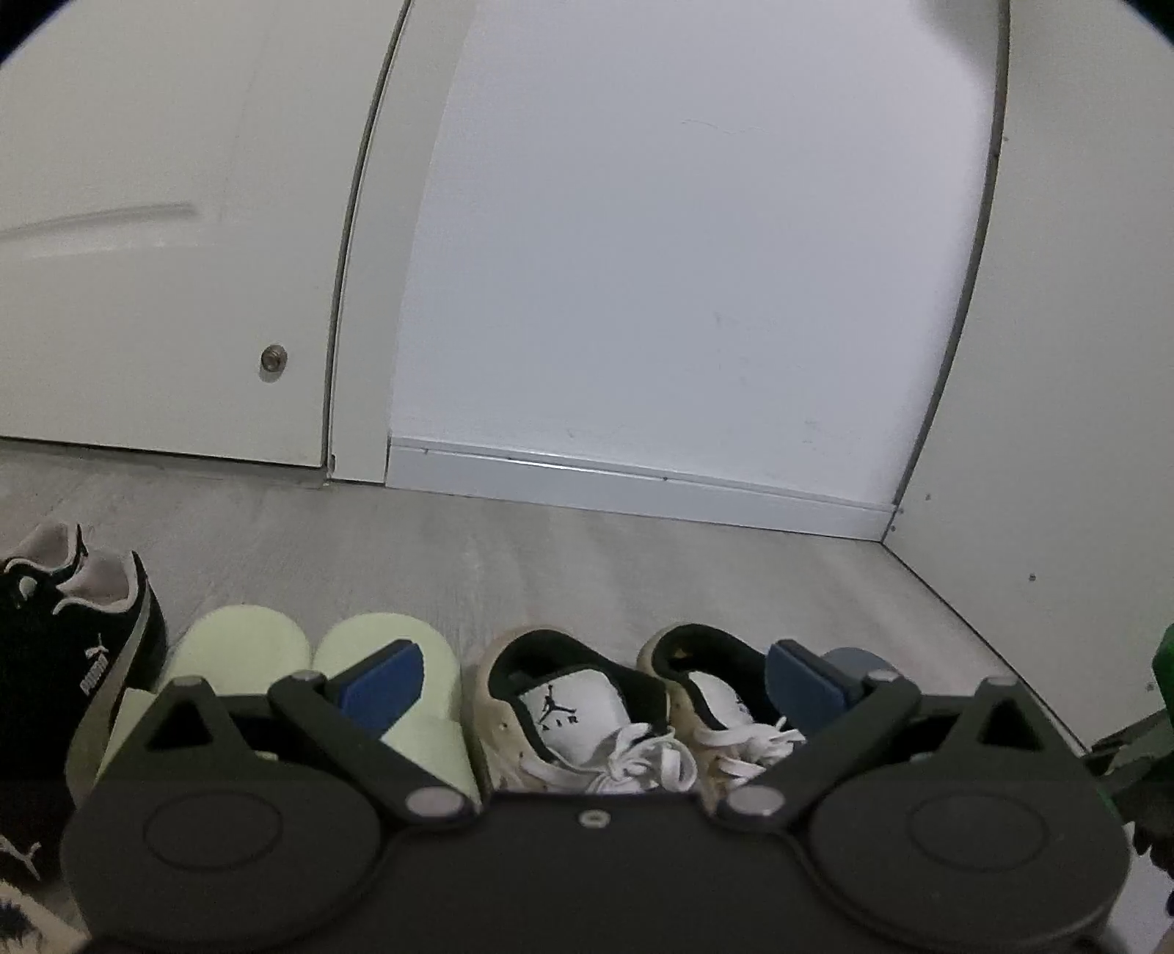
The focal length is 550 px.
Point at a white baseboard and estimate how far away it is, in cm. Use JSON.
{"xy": [422, 465], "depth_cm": 57.2}
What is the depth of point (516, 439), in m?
0.598
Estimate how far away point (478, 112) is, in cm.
42.3
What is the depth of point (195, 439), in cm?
49.9
